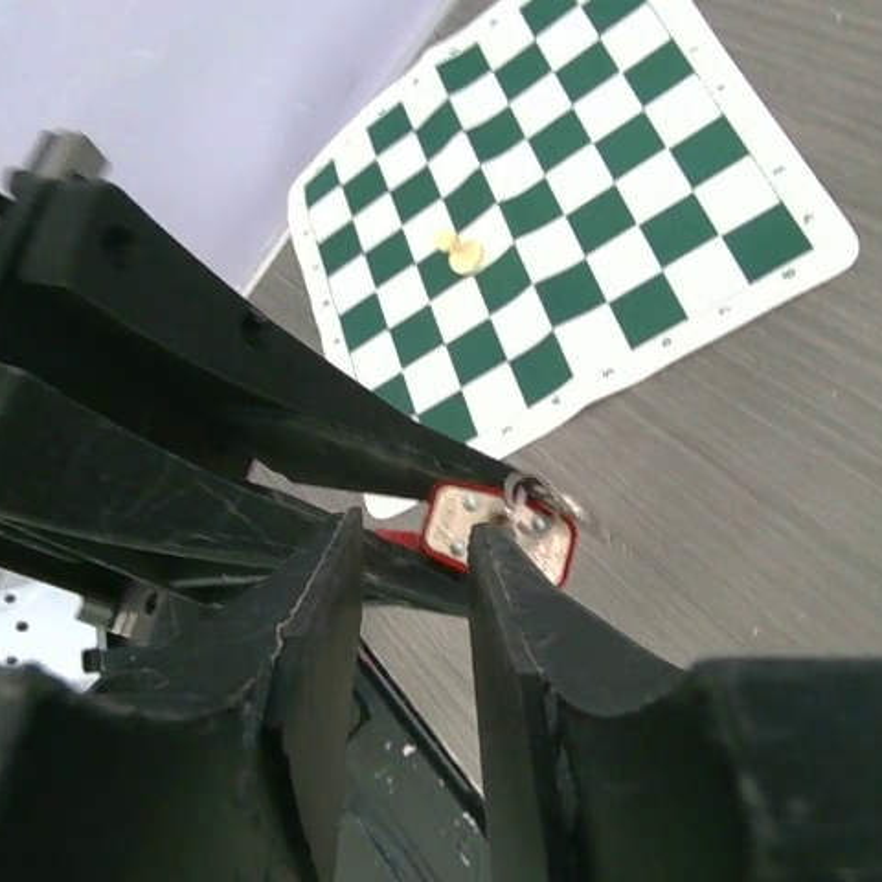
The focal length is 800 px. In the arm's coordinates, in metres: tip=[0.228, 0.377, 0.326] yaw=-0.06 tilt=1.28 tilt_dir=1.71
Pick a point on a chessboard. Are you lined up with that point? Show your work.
Chessboard: pixel (563, 210)
Going straight down, the gripper lands at: (751, 655)
Error right in the picture ≈ -0.079 m
Error up in the picture ≈ 0.285 m
Picture right, in the arm's axes = (cos(yaw), sin(yaw)) = (cos(-0.06), sin(-0.06)) = (0.998, -0.060)
Picture up, in the arm's axes = (-sin(yaw), cos(yaw)) = (0.060, 0.998)
Move = error right * picture right + error up * picture up = -0.079 * (0.998, -0.060) + 0.285 * (0.060, 0.998) = (-0.062, 0.289) m
Target = tip + move = (0.228, 0.377) + (-0.062, 0.289) = (0.166, 0.666) m
Distance to move = sqrt((-0.062)^2 + 0.289^2) = 0.296 m
Lined up (within 0.02 m)? 0.296 >= 0.02, so no
